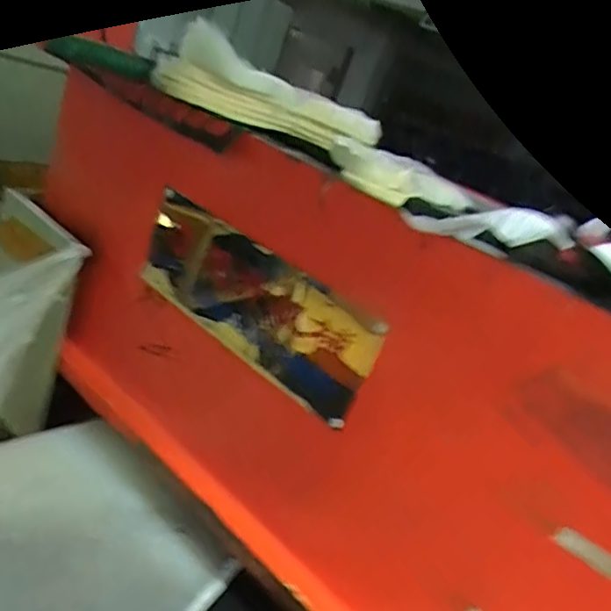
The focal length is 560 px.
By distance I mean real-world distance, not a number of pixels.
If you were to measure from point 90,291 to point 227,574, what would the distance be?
337 millimetres

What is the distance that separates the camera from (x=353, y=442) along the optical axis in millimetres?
469

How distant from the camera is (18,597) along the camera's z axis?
448 mm

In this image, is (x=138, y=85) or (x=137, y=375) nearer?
(x=138, y=85)

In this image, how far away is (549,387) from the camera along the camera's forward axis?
36.3 cm

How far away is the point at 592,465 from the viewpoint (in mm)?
359

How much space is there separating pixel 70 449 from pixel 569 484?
49.7 centimetres

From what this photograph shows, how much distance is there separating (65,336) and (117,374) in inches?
2.99

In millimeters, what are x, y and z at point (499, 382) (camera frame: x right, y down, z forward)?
(134, 53, 383)

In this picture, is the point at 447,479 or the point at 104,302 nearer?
the point at 447,479

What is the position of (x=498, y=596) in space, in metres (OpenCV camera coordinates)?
(0.148, 0.224, 0.427)

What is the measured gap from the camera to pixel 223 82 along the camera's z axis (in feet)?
1.739

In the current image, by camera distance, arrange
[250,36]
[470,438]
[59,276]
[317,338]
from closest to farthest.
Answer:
[470,438] → [317,338] → [250,36] → [59,276]

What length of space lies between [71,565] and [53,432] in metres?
0.178

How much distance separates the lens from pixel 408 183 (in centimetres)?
47.3

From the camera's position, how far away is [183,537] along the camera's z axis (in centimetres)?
56.7

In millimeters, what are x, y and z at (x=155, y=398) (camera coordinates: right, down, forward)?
(-170, 105, 629)

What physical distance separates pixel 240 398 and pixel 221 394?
2.8cm

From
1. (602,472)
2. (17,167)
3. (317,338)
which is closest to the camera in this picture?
(602,472)

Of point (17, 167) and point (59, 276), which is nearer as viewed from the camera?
point (59, 276)

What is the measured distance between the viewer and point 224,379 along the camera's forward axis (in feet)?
1.811

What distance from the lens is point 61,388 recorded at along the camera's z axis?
65.3cm

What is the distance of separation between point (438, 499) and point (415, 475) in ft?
0.083
